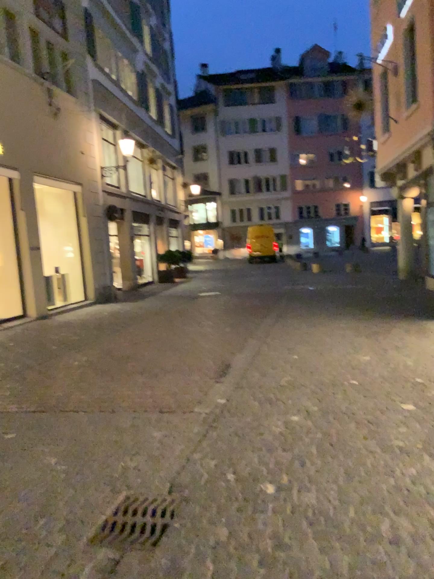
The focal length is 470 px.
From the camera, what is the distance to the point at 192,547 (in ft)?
7.25

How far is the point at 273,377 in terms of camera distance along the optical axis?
465cm

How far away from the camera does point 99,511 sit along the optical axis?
256 centimetres

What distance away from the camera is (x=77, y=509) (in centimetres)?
258

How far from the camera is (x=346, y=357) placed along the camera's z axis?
4977 mm

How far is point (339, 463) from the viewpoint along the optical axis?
285cm

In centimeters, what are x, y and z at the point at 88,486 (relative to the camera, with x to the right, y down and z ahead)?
(-77, 122, 283)

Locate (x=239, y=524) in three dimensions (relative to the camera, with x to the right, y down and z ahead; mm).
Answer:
(116, 1188, 2328)

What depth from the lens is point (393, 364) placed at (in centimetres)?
462

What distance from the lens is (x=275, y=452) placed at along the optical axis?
3113 millimetres

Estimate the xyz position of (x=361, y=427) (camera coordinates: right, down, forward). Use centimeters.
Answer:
(103, 102, 334)

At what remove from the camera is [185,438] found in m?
3.47

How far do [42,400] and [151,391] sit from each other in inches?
41.4

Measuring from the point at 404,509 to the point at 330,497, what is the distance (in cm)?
36

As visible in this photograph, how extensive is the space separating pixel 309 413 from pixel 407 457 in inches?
37.1

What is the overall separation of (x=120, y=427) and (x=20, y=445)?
74 cm
